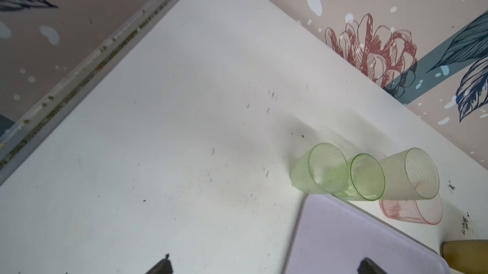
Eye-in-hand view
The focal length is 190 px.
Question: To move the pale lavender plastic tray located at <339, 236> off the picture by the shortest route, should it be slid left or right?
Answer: Right.

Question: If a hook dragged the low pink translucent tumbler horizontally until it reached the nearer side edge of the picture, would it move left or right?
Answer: Right.

